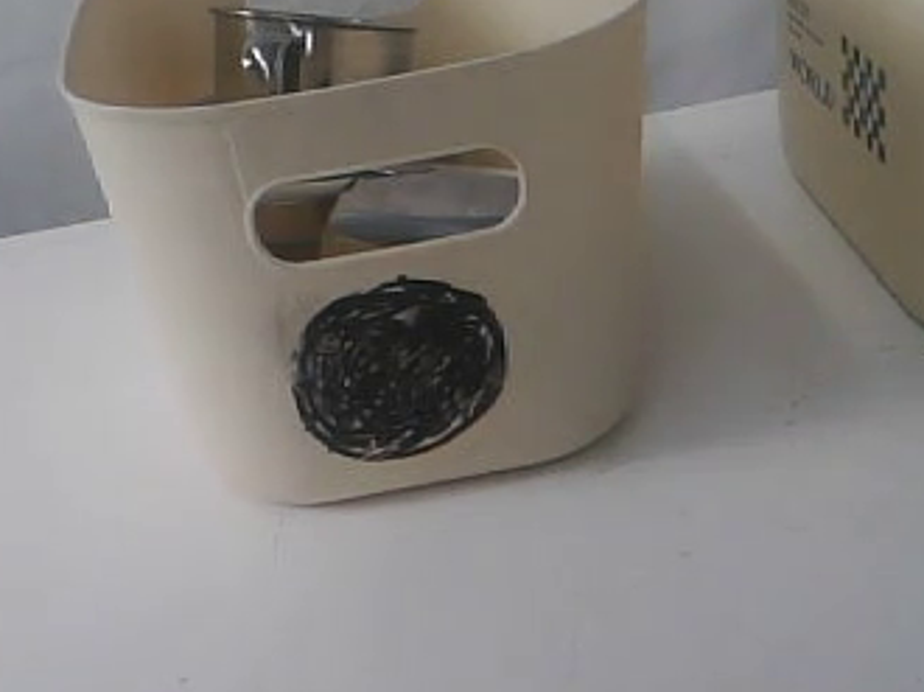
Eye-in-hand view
1. I'm curious how wide the scribbled circle is.
I'd put it at 0.069 m.
